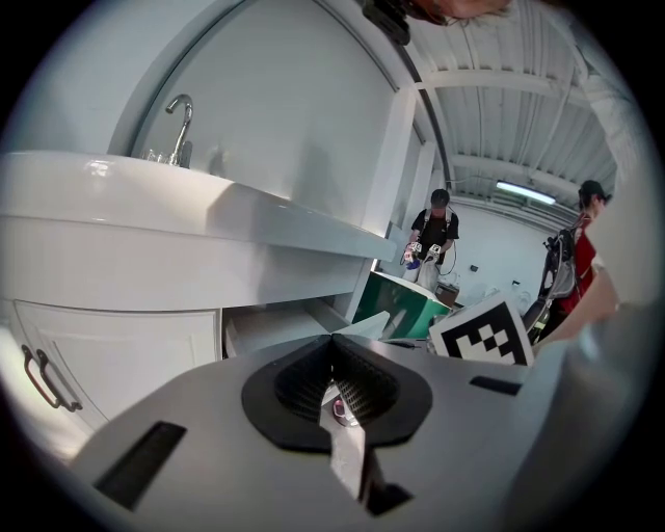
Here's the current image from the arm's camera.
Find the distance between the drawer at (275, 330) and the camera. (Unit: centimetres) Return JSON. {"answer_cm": 31.7}
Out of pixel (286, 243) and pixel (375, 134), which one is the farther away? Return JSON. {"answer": "pixel (375, 134)"}
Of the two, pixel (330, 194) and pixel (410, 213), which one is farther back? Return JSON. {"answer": "pixel (410, 213)"}
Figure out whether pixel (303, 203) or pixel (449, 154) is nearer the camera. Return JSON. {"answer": "pixel (303, 203)"}
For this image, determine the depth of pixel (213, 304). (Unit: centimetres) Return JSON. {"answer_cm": 15.1}
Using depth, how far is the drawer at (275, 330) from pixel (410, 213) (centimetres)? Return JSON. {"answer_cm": 215.0}
